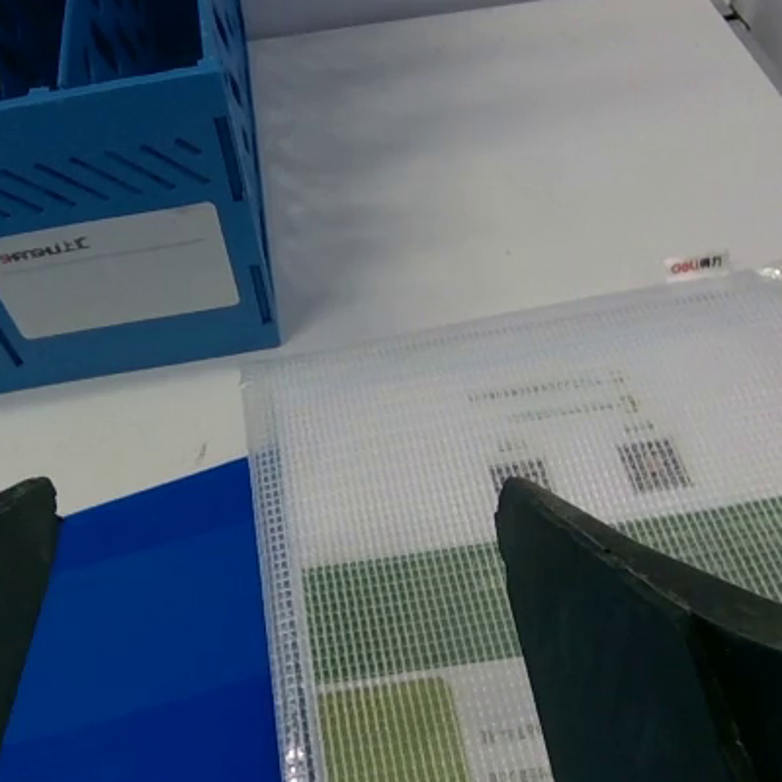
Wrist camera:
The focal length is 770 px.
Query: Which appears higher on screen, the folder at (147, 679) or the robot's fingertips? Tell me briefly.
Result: The robot's fingertips are higher in the picture.
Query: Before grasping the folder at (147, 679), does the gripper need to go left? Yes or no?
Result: Yes.
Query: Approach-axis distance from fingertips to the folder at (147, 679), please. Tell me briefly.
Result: 0.6 centimetres ahead.
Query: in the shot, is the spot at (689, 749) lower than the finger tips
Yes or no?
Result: Yes.
